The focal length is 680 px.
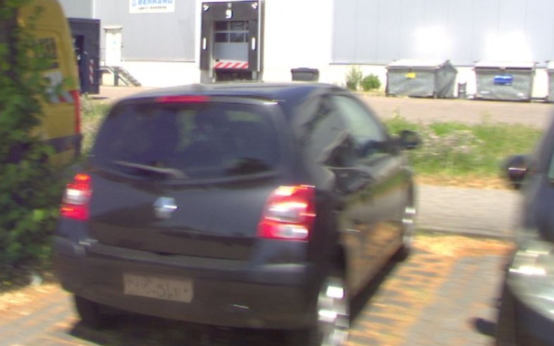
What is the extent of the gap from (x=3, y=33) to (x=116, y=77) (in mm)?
32419

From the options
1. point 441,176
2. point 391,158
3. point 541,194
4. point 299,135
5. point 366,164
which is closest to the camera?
point 541,194

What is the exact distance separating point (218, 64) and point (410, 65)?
11368 millimetres

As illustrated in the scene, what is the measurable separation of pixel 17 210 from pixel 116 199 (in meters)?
2.29

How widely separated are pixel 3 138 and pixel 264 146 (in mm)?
2744

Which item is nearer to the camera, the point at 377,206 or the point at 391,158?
the point at 377,206

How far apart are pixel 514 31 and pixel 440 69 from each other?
4795mm

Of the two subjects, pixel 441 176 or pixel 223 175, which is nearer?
pixel 223 175

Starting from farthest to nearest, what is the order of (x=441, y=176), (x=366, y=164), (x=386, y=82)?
(x=386, y=82) → (x=441, y=176) → (x=366, y=164)

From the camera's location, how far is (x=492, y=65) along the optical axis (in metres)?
28.4

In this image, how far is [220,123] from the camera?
12.1 feet

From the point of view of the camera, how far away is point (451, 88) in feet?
99.0

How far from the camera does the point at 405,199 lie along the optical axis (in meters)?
5.45

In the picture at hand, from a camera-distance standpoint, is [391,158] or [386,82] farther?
[386,82]

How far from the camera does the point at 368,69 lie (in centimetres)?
3325

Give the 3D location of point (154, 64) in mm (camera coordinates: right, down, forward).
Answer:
(-6759, -5785, 37675)

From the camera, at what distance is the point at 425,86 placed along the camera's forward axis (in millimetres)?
28456

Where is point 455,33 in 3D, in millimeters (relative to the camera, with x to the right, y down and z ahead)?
(7669, -5919, 31649)

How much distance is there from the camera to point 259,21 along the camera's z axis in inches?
1352

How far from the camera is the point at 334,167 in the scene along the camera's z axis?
398cm

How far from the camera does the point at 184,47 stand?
121 feet

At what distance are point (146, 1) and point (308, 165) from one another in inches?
1411

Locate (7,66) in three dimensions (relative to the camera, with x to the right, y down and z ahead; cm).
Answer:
(-222, -83, 535)
